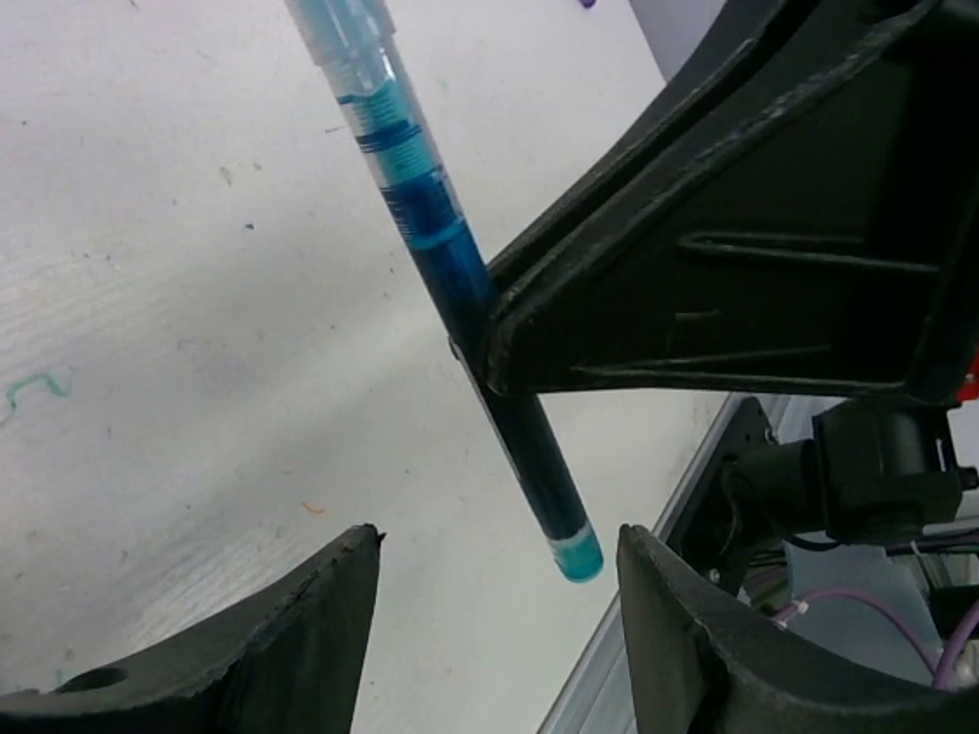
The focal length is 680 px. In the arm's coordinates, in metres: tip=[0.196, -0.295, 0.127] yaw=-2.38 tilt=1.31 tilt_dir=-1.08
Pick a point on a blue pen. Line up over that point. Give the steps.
Blue pen: at (346, 33)
Spot straight below the gripper: (507, 534)
Gap right in the picture ≈ -0.075 m
Gap up in the picture ≈ 0.041 m
Picture right, in the arm's axes = (cos(yaw), sin(yaw)) = (cos(-2.38), sin(-2.38)) = (-0.724, -0.690)
Picture up, in the arm's axes = (-sin(yaw), cos(yaw)) = (0.690, -0.724)
Move = gap right · picture right + gap up · picture up = -0.075 · (-0.724, -0.690) + 0.041 · (0.690, -0.724) = (0.083, 0.022) m
Target = tip + move = (0.196, -0.295) + (0.083, 0.022) = (0.279, -0.273) m
Length of the move = √(0.083² + 0.022²) = 0.086 m
Lined up before the move (within 0.02 m)? 0.086 ≥ 0.02, so no
